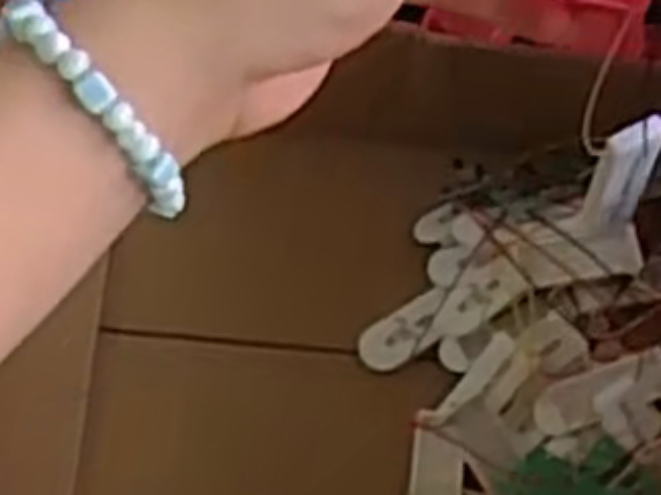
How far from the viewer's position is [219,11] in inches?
12.88

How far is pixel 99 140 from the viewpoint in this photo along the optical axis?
12.85 inches

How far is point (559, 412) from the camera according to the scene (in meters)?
0.58

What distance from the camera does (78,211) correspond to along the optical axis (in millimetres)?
331

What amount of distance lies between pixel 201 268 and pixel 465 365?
0.401ft

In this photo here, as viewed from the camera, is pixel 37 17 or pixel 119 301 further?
pixel 119 301

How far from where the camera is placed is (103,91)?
0.32m

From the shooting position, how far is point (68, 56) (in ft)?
1.04

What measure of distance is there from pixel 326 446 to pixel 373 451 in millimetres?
19

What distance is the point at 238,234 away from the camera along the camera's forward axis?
2.089 feet

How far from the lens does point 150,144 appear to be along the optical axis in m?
0.33

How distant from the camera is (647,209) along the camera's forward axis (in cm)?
60.3

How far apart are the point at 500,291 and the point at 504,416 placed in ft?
0.17

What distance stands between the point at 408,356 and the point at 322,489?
65 millimetres

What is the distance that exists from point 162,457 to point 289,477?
0.05 meters

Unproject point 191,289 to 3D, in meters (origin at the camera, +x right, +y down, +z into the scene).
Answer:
(-0.059, 0.018, 0.620)

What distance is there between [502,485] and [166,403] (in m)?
0.14

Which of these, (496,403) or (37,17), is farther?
(496,403)

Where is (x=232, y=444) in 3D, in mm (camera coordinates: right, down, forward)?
(-39, 79, 588)

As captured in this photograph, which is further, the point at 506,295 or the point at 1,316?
the point at 506,295

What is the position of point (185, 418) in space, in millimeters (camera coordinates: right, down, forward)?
(-58, 69, 591)
